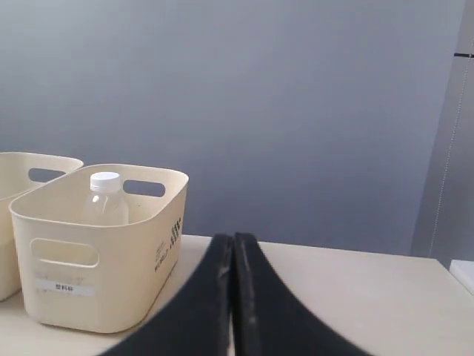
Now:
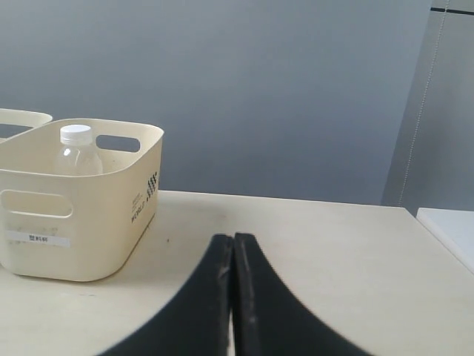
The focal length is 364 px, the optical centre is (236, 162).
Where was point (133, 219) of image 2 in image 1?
[156, 268]
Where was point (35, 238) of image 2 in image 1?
[61, 287]
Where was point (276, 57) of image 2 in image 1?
[299, 104]
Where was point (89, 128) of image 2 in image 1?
[117, 175]
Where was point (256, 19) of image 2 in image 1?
[279, 69]
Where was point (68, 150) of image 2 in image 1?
[97, 196]
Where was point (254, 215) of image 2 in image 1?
[277, 264]
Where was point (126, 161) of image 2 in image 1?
[151, 206]
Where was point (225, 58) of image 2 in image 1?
[249, 106]
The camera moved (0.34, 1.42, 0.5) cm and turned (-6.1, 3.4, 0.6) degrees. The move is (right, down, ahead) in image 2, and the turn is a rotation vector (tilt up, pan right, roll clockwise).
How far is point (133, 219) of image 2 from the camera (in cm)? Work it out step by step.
In image 1: (156, 268)
Lens distortion: small
Corrected for the turn = (156, 268) rotated by (6.1, -3.4, -0.6) degrees = (136, 229)
Disparity in y = 229 − 219 = 10 px
Pixels from centre = 229 − 162 = 67 px
Depth = (focal length × move down − pixels from centre × move ahead) ÷ disparity = (364 × 1.42 − 67 × 0.5) ÷ 10 = (516.88 − 33.5) ÷ 10 = 483.38 ÷ 10 = 48.3 cm
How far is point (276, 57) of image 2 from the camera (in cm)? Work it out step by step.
In image 1: (299, 104)
Lens distortion: small
Corrected for the turn = (299, 104) rotated by (6.1, -3.4, -0.6) degrees = (277, 64)
Disparity in y = 64 − 57 = 7 px, too small to triangulate
Estimated depth ≈ 89.1 cm
